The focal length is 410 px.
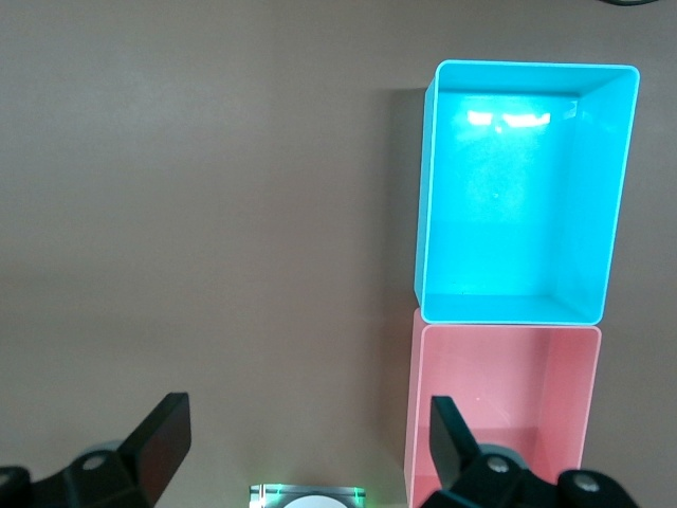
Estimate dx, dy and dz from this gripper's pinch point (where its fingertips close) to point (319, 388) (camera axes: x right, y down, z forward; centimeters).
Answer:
(-2.3, 15.3, 48.8)

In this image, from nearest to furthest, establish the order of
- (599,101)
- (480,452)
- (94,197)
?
1. (480,452)
2. (599,101)
3. (94,197)

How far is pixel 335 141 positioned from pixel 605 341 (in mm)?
522

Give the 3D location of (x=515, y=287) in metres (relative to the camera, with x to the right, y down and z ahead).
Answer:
(0.266, 0.048, 0.621)

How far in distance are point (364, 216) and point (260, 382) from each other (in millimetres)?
309

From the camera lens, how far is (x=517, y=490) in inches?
3.80

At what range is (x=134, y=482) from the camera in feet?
0.365

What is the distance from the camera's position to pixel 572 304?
578mm

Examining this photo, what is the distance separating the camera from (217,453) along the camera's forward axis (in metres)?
0.672

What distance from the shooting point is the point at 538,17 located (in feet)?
1.806

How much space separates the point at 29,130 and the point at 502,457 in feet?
2.319

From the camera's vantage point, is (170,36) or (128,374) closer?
(170,36)

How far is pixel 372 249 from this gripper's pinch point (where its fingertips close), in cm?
45.5

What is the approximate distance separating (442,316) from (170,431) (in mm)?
452

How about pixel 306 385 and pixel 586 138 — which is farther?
pixel 306 385

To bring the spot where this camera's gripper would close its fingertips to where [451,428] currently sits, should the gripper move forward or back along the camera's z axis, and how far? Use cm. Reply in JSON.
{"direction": "back", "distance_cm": 4.1}

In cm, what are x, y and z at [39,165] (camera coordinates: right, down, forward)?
(-43.1, -12.9, 58.0)

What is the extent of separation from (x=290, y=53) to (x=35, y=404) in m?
0.672

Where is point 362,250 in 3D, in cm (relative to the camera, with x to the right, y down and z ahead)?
(3.1, -0.8, 61.0)

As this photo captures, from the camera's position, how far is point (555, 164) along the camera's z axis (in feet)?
1.929

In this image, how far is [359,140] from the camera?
0.579m

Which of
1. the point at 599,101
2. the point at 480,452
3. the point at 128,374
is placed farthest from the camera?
the point at 128,374

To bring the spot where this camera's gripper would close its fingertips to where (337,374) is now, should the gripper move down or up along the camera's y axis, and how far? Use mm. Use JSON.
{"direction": "down", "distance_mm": 127}

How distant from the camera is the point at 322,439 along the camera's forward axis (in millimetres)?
670

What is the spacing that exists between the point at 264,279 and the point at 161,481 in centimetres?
49.5

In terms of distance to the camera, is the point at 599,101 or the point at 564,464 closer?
the point at 599,101

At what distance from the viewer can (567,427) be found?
0.597 metres
